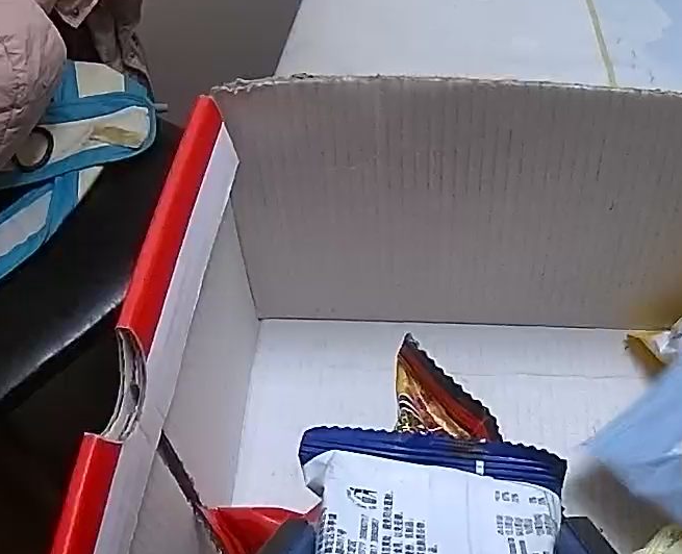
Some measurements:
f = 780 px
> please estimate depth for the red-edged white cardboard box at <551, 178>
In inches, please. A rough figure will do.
about 10 inches
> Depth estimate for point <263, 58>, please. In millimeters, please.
about 1251 millimeters
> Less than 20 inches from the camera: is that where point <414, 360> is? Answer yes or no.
yes
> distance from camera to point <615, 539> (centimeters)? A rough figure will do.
about 23 centimeters
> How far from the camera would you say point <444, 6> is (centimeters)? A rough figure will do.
about 47 centimeters
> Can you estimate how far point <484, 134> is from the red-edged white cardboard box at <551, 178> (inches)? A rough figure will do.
about 1 inch
